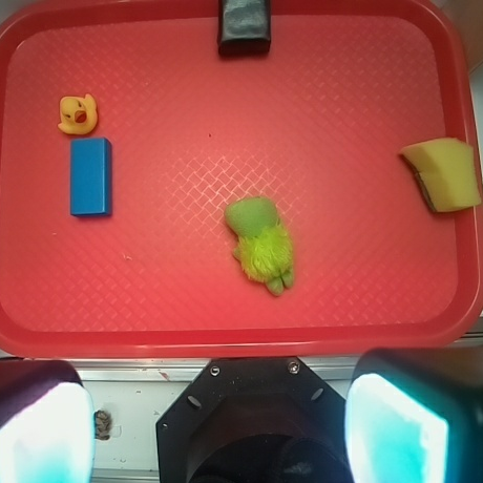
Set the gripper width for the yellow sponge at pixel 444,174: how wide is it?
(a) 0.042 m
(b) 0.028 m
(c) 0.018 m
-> a
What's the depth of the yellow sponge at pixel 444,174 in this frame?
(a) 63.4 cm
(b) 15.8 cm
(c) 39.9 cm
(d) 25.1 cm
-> d
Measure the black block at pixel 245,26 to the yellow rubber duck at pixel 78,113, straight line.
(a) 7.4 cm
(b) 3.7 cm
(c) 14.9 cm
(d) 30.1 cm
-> c
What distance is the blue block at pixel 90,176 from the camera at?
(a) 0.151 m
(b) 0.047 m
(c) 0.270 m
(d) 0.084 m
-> c
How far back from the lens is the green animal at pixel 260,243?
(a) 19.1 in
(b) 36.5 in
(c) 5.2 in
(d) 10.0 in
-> d
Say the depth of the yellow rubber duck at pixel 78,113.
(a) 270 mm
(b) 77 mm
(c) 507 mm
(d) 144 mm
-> a
